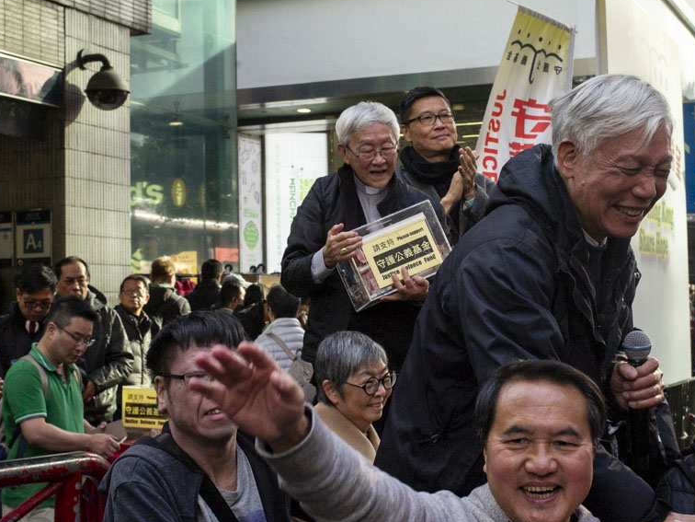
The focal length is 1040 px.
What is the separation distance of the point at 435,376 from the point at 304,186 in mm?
16922

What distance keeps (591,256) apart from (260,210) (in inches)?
631

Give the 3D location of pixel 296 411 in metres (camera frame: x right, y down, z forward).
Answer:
(-0.09, 0.25, 1.76)

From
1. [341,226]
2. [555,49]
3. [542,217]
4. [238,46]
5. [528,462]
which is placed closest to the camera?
[528,462]

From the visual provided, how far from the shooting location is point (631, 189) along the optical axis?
267cm

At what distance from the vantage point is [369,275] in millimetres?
4297

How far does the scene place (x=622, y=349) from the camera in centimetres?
278

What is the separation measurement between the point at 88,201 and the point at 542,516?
9884mm

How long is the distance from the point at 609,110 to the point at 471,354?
723mm

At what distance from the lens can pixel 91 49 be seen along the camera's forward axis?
11.6 metres

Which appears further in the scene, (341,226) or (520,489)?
(341,226)

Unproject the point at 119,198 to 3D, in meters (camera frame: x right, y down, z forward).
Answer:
(-2.59, -0.71, 11.89)

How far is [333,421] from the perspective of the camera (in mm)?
4588

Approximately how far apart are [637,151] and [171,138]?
38.1 ft

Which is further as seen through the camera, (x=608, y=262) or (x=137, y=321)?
(x=137, y=321)

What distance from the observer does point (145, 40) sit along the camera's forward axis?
43.7 ft

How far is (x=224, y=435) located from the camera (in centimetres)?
308

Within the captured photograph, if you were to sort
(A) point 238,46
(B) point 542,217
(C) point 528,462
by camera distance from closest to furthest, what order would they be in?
(C) point 528,462 → (B) point 542,217 → (A) point 238,46

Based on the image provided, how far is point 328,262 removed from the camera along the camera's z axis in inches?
169

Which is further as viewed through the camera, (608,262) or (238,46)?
(238,46)

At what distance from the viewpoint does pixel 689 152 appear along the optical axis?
11.4 metres

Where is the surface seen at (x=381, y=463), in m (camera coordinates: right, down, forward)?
(0.09, 0.52, 2.70)

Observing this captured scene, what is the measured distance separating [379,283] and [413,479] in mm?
1734
